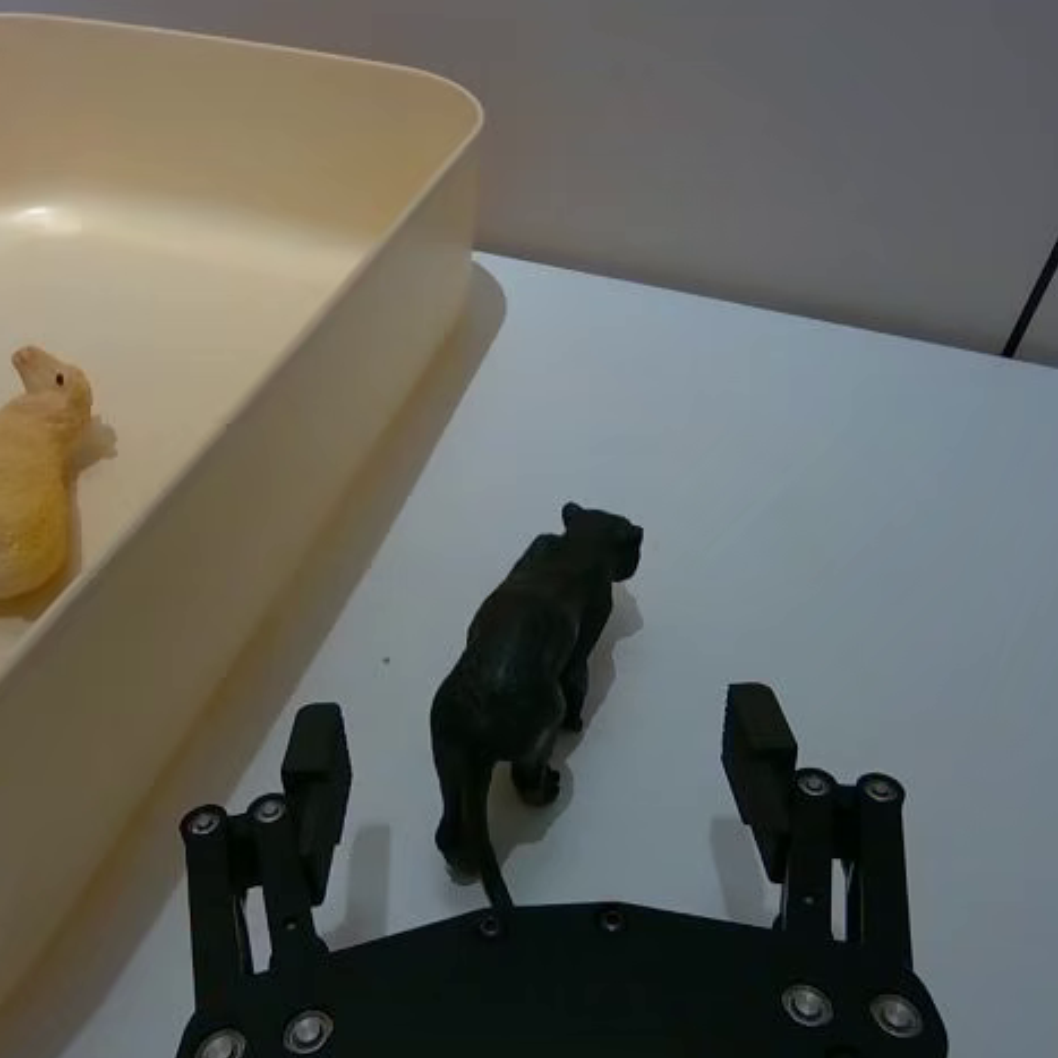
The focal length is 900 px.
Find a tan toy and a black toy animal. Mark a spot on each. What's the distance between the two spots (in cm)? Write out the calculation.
Tan toy: pixel (1, 504), depth: about 23.4 cm
Black toy animal: pixel (513, 689), depth: about 17.0 cm
Offset in the image plane: about 14.0 cm
Depth offset = 23.4 - 17.0 = 6.4 cm
Distance = sqrt(offset in the image plane^2 + depth offset^2) = sqrt(14.0^2 + 6.4^2) = 15.4 cm
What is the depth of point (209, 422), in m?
0.307
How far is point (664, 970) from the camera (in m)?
0.108
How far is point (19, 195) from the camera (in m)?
0.388
